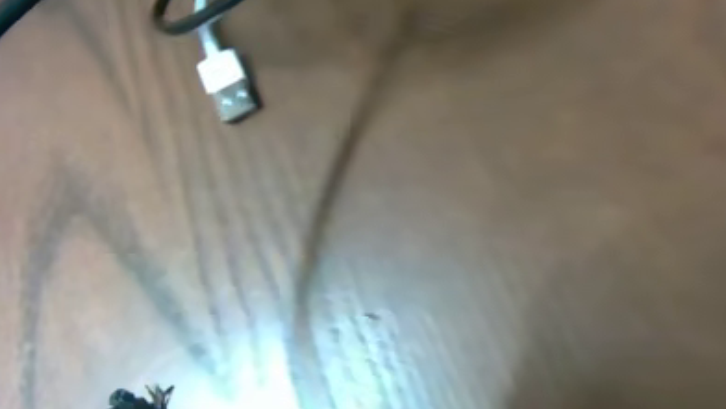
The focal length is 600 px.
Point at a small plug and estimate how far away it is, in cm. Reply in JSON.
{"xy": [221, 69], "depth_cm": 21.5}
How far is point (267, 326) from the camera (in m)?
0.189
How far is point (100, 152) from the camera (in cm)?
22.3
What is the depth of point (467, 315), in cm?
17.6
